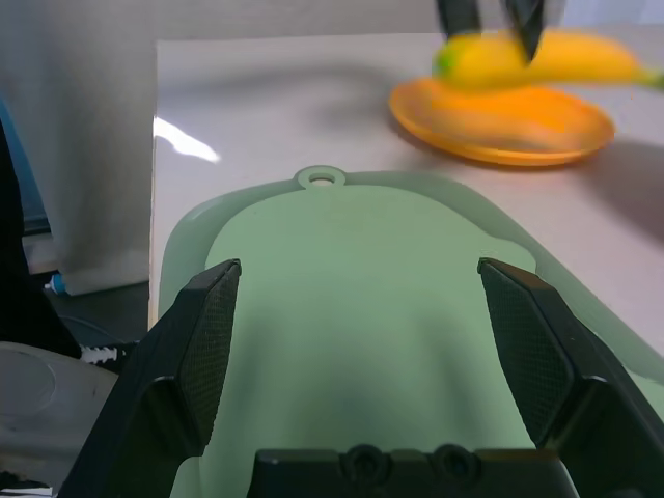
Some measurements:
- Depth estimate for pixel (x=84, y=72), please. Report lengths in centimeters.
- 79.4 cm.
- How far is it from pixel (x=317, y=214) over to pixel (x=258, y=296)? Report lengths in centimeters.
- 8.2 cm.
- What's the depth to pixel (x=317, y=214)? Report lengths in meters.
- 0.275 m.
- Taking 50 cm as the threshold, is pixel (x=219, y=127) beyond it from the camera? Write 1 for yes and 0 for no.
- 0
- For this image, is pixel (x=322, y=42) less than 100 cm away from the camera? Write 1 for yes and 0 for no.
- 1
